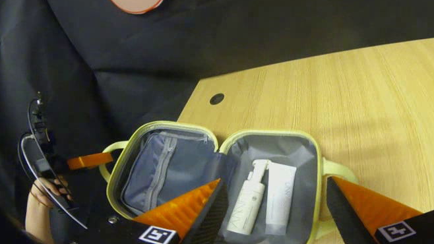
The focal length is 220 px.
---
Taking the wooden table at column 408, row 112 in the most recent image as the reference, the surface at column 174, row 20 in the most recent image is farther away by 212 mm.
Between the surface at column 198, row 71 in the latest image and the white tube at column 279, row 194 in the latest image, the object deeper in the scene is the surface at column 198, row 71 in the latest image.
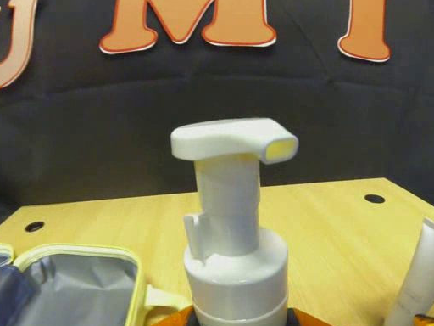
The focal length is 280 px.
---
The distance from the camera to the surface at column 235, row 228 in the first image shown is 336 mm.
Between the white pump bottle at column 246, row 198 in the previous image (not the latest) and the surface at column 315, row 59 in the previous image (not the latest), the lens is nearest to the white pump bottle at column 246, row 198 in the previous image (not the latest).
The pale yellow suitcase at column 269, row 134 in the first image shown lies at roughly 426 mm from the camera.
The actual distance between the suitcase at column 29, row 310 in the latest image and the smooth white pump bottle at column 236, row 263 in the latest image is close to 408 mm.
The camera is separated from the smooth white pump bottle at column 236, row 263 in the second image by 96 mm.
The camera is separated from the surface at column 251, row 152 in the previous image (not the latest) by 480 mm.
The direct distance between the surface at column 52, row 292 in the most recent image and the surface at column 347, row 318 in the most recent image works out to 460 mm.
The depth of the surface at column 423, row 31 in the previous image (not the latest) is 331 mm.
